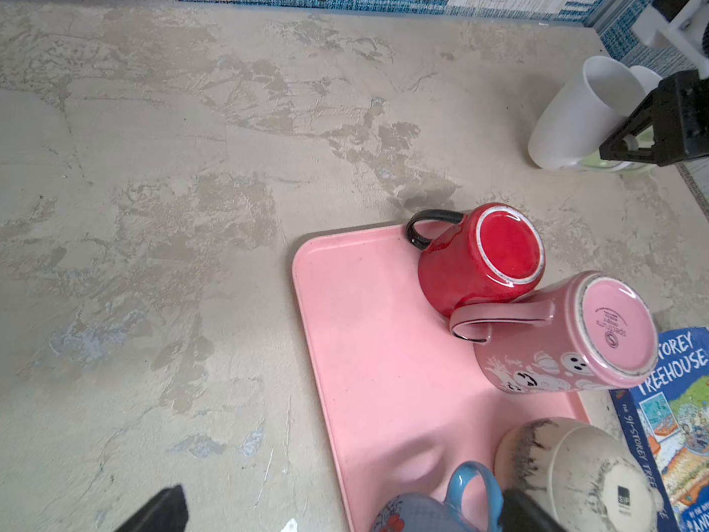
To put the white mug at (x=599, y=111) at the image centre by turning the camera, should the camera turn right or left?
right
From the camera's view, is it untrue that the handle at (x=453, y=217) is not to the right of the white mug?
no
With y growing downward, would a filter keeping objects whose y is smaller than the y of the handle keep the white mug?
yes
